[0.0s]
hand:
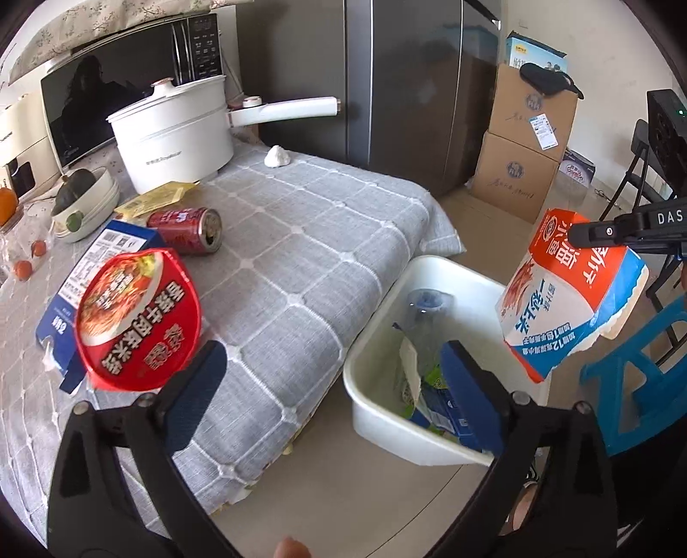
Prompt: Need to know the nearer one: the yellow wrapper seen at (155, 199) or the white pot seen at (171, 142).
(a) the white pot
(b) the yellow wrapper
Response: b

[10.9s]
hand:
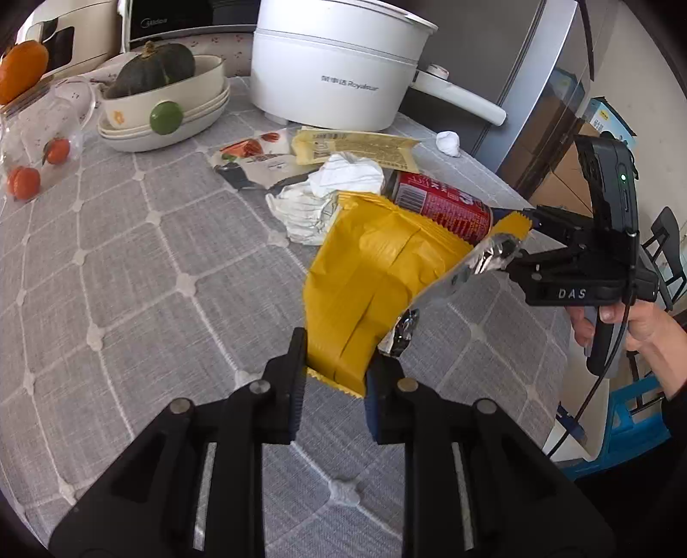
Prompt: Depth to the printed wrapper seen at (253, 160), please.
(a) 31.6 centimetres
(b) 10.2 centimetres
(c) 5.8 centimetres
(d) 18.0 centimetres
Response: d

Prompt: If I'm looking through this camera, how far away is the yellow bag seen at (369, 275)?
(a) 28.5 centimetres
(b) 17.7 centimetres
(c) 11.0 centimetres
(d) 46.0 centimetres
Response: c

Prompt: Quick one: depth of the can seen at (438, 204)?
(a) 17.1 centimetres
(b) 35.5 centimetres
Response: a

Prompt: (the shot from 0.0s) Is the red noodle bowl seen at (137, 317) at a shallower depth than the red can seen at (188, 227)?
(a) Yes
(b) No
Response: a

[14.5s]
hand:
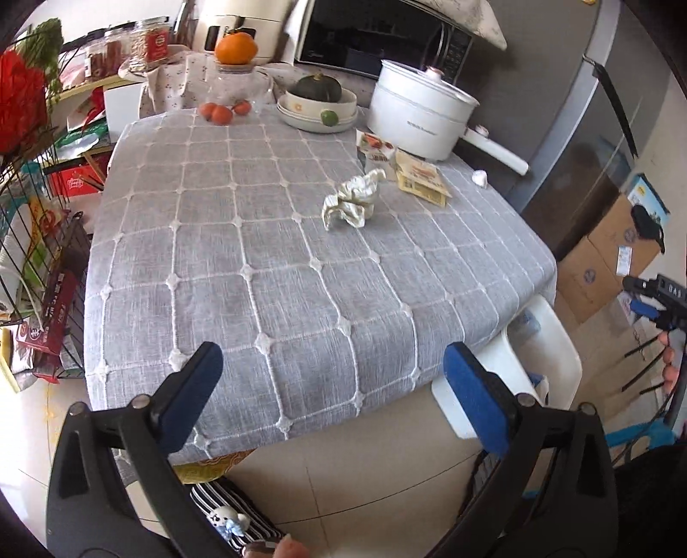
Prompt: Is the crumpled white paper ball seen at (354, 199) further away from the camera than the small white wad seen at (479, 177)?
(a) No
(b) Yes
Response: a

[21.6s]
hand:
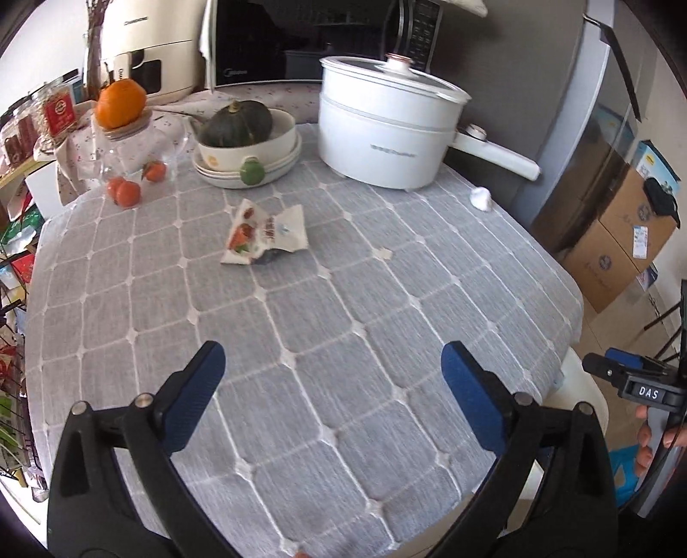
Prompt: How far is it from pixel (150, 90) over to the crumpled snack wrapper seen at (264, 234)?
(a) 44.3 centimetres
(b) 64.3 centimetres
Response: a

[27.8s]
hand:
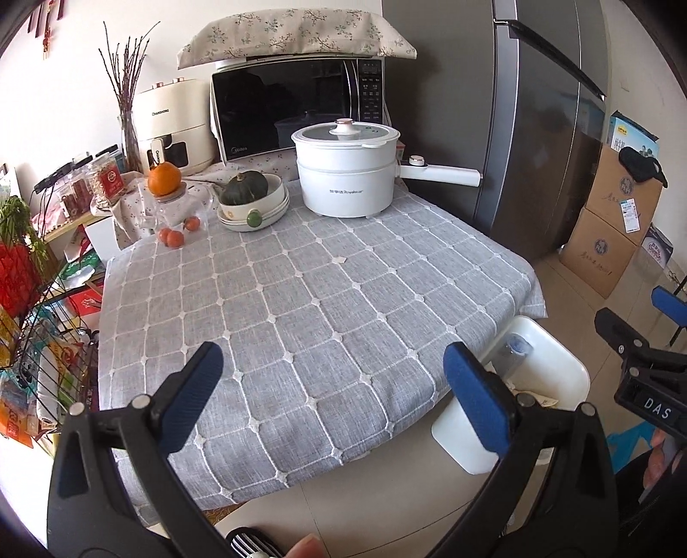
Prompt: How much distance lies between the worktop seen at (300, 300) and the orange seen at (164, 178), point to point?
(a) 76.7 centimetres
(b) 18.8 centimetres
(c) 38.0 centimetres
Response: c

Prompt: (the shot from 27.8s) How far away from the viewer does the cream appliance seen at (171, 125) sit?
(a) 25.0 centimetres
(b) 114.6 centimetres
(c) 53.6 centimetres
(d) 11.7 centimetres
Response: c

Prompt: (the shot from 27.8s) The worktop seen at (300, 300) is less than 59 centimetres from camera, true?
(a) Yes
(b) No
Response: a

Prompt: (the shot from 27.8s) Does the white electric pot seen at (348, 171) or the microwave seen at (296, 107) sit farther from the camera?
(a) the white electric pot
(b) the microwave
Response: b

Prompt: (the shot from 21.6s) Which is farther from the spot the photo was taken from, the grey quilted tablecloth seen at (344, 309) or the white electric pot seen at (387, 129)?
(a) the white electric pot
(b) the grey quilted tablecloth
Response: a

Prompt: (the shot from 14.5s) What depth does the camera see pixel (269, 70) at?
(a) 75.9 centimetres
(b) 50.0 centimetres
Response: b

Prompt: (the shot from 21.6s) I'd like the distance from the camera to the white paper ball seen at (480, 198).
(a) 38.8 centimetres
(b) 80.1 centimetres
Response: a

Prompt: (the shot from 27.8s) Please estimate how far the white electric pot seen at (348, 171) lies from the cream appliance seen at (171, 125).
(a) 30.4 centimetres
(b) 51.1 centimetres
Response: b

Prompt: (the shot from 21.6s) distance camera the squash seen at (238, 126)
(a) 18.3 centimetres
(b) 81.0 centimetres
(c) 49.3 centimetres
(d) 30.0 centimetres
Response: d

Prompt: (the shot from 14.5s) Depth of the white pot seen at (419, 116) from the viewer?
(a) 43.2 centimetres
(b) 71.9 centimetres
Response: a

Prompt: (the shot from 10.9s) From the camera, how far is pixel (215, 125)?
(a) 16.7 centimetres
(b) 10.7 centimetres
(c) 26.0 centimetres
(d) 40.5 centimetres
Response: c

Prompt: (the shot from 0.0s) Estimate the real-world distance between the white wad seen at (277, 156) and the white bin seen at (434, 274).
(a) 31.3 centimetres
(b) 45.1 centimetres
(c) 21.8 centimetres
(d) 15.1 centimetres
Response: a

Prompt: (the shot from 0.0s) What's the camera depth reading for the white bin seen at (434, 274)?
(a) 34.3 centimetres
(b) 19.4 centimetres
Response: a

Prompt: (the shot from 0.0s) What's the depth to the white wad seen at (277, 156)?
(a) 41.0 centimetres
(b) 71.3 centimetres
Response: a

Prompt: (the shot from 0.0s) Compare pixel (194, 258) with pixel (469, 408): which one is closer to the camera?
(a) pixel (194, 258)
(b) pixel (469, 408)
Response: b

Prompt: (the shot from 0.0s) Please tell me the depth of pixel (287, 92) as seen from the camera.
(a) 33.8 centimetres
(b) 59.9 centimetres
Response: b

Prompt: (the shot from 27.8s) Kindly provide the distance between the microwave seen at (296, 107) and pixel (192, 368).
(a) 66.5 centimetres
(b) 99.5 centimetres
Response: a

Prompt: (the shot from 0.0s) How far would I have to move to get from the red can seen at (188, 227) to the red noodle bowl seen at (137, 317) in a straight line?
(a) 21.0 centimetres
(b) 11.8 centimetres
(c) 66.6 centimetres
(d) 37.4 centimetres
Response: b

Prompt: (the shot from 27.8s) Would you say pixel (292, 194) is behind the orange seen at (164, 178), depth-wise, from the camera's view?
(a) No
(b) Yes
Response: b

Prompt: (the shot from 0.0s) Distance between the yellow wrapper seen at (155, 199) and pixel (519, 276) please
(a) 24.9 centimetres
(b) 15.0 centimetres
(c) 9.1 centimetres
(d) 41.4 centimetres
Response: d

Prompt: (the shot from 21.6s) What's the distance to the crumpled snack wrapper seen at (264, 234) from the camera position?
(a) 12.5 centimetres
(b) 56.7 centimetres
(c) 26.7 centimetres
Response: c

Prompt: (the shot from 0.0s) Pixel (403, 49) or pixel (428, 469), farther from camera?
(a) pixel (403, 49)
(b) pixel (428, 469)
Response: a

